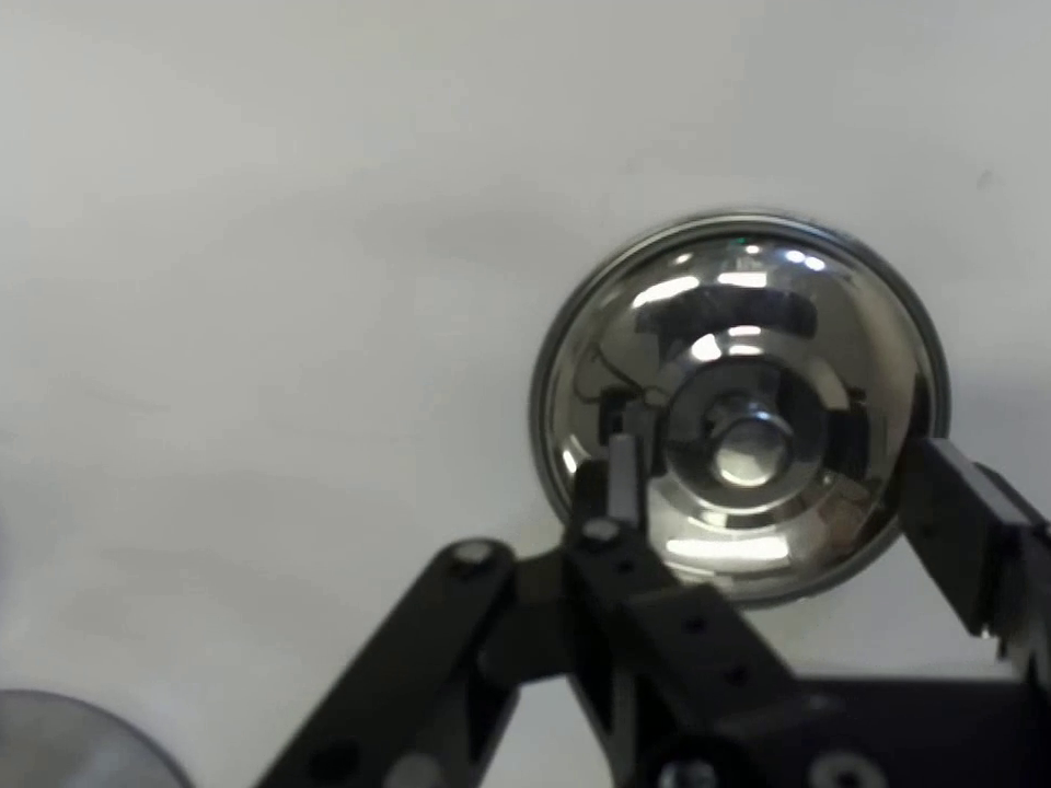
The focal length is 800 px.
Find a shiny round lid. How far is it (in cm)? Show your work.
Pixel: (745, 324)
Edges: (564, 308), (892, 469)
Size in the image = √((892 − 564)² + (469 − 308)²) = 365 px
True size ≈ 7.9 cm
Distance = focal length × true size ÷ size in the image = 800 × 7.9 ÷ 365 = 17.3 cm
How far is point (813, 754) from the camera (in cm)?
7.4
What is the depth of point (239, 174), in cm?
17.3
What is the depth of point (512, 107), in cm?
16.9
